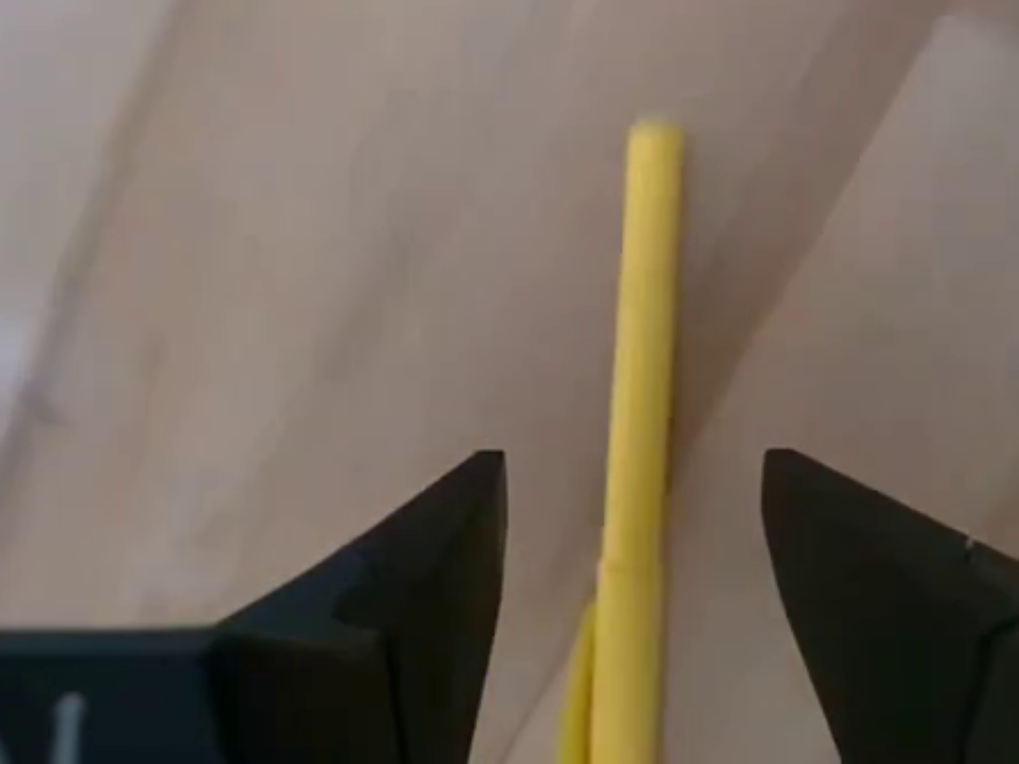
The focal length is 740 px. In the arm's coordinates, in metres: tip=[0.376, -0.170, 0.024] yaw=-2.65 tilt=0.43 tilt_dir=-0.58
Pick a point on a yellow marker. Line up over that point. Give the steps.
Yellow marker: pixel (641, 377)
Going straight down, the gripper lands at: (656, 472)
Offset right in the picture ~ -0.002 m
Offset up in the picture ~ 0.017 m
Picture right, in the arm's axes = (cos(yaw), sin(yaw)) = (cos(-2.65), sin(-2.65)) = (-0.882, -0.472)
Picture up, in the arm's axes = (-sin(yaw), cos(yaw)) = (0.472, -0.882)
Move = offset right * picture right + offset up * picture up = -0.002 * (-0.882, -0.472) + 0.017 * (0.472, -0.882) = (0.010, -0.014) m
Goal = tip + move = (0.376, -0.170) + (0.010, -0.014) = (0.386, -0.184) m
Length of the move = sqrt(0.010**2 + (-0.014)**2) = 0.017 m
Already lined up (within 0.02 m)? 0.017 < 0.02, so yes
